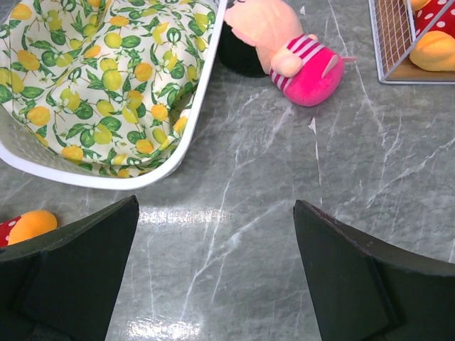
Give the distance from the end effector fingertips to the green-yellow lemon-print cloth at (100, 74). (Unit: millimeters) Number only. -> 251
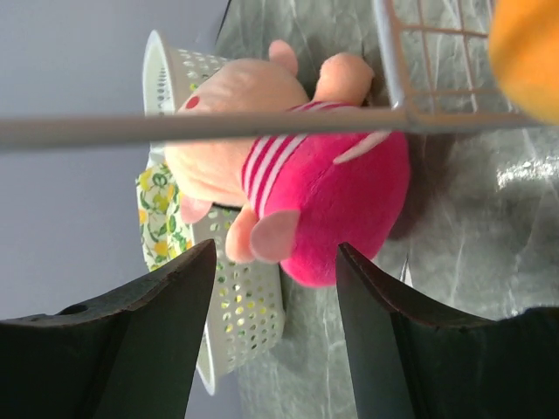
Give the distance from the end effector fingertips to the white plastic lattice basket at (245, 320). (Unit: millimeters) Number only. -> 190
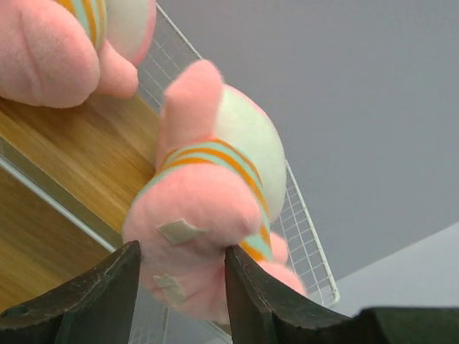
Give the distance from the end effector fingertips to the pink doll at (38, 52). (Unit: millimeters) Number only. -> 101
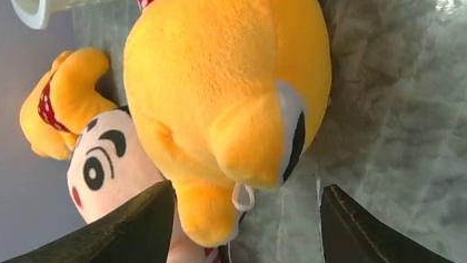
Give the distance from the end effector fingertips to the pink-clad doll. (Unit: millimeters) Number only. -> 145
